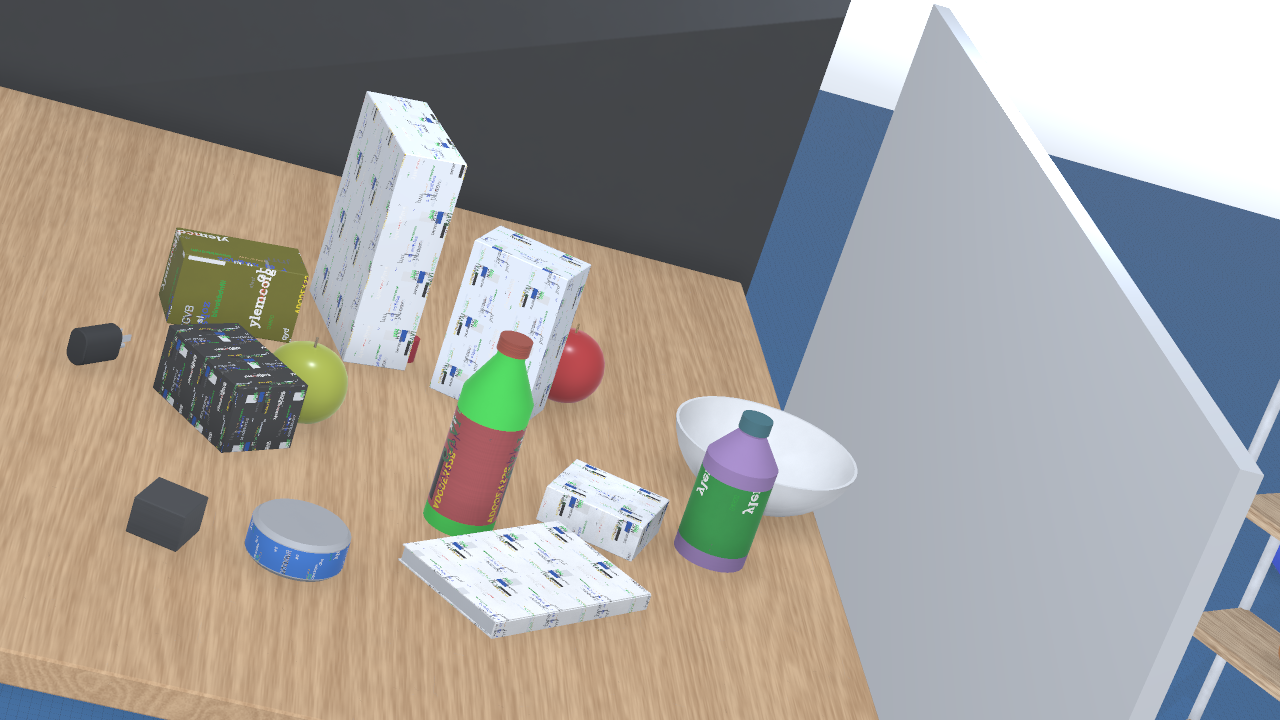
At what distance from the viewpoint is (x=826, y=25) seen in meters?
3.081

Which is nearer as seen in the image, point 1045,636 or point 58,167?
point 1045,636

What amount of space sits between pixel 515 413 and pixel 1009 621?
479 millimetres

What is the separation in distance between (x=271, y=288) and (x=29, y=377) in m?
0.296

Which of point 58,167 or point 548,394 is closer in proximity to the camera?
point 548,394

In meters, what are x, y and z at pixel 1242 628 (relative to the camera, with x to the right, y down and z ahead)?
(0.937, 0.418, 4.121)

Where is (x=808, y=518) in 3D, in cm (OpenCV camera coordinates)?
(16.8, 15.8, 263.5)

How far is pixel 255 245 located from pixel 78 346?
261mm

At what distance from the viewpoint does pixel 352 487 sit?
238.4 cm

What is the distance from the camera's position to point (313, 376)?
2.428m

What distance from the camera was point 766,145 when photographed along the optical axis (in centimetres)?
313.5

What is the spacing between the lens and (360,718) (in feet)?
6.669

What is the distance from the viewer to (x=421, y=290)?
2618mm

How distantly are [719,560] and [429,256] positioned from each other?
42.8cm

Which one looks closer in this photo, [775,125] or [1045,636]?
[1045,636]

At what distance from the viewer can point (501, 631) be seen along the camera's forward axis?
2215mm

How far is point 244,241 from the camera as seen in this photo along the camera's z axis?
2628 mm
